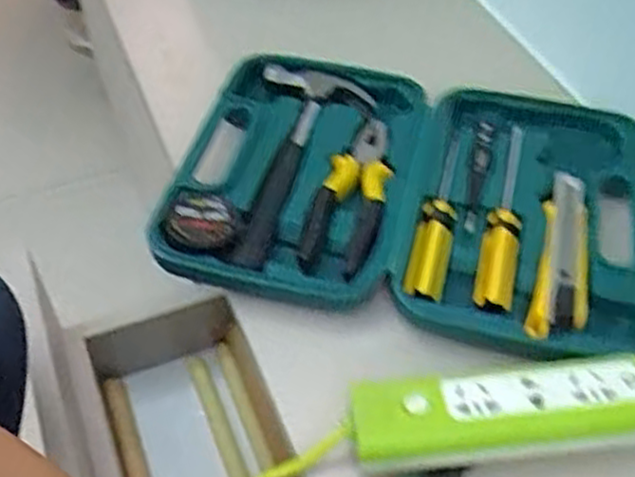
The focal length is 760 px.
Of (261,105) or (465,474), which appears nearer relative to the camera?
(465,474)

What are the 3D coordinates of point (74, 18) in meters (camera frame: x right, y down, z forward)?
(-0.454, -0.411, 1.427)

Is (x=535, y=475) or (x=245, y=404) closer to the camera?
(x=535, y=475)

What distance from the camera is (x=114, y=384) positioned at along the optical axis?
0.71m

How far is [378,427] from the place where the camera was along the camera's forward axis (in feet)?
1.43

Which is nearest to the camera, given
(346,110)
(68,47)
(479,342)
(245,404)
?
(479,342)

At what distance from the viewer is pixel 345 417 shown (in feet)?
1.48

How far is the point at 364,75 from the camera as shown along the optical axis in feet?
2.24

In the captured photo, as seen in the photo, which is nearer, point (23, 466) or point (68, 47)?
point (23, 466)

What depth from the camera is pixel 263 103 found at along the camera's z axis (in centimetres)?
64.3

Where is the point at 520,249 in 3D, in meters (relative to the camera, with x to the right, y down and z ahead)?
(0.146, 0.008, 0.546)

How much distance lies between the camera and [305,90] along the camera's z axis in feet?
2.22

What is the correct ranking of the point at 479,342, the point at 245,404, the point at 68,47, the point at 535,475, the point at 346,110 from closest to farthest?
the point at 535,475, the point at 479,342, the point at 346,110, the point at 245,404, the point at 68,47

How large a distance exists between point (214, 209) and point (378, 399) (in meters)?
0.19

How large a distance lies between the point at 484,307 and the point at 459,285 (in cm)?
6.3

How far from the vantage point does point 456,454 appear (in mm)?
426

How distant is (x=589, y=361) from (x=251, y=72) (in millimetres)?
387

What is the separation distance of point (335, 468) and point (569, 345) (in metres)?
0.17

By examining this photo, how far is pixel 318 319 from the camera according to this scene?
512 millimetres

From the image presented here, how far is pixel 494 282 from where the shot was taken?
0.57 metres

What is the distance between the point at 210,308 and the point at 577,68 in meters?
0.49

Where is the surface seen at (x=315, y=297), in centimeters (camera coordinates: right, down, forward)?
(-0.1, 4.0, 51.3)

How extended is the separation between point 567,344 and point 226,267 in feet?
0.75
